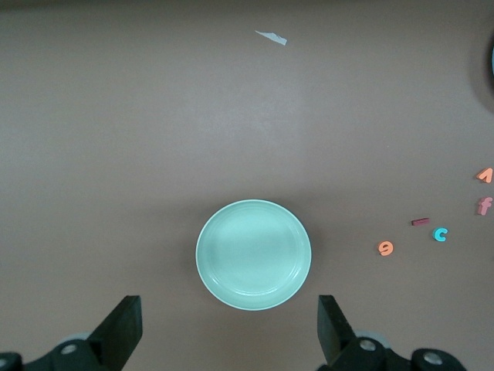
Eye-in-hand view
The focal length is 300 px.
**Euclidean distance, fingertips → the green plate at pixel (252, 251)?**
370 mm

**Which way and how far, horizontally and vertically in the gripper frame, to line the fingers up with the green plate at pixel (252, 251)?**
right by 16 mm / down by 81 mm

